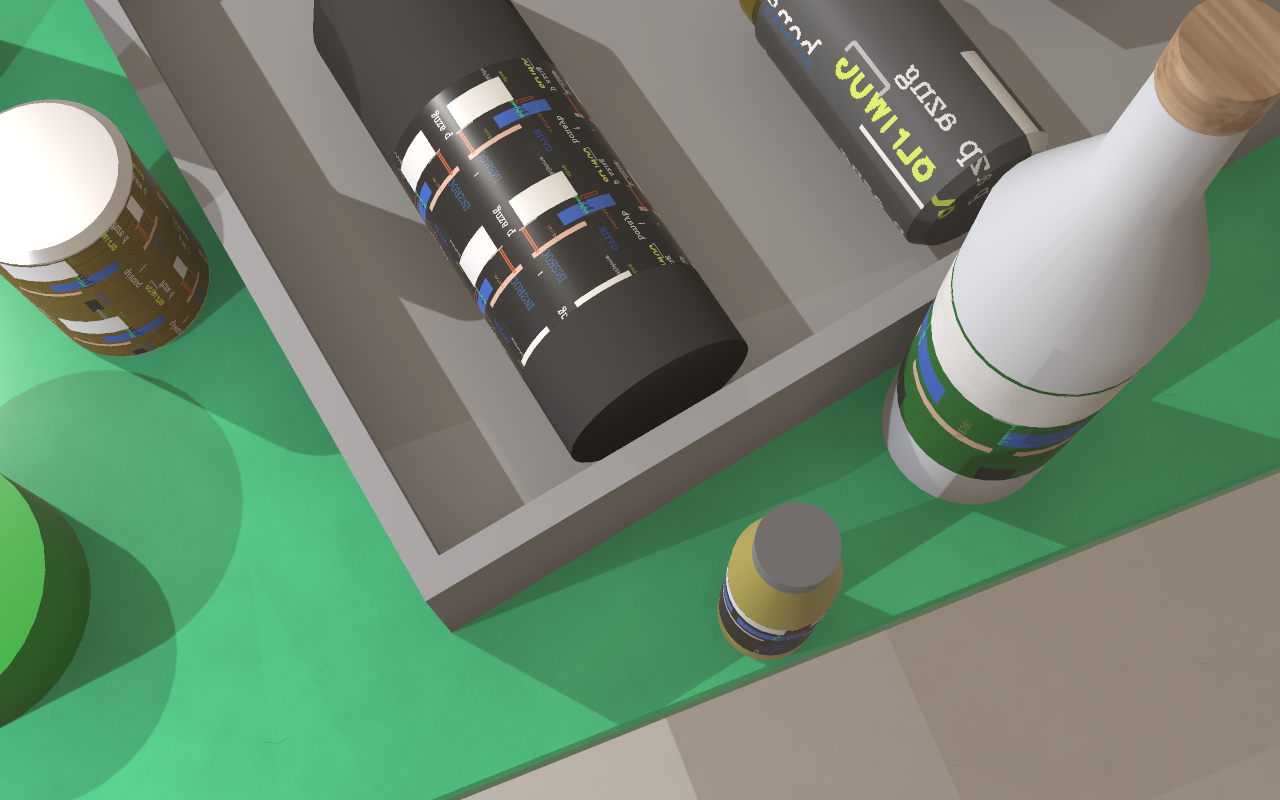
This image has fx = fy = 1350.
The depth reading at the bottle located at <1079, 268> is 0.408 m.
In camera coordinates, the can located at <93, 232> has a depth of 0.531 m.
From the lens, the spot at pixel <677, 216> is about 0.649 m away.
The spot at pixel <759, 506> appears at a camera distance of 0.605 m.
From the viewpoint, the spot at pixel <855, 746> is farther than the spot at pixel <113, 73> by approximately 0.718 m.
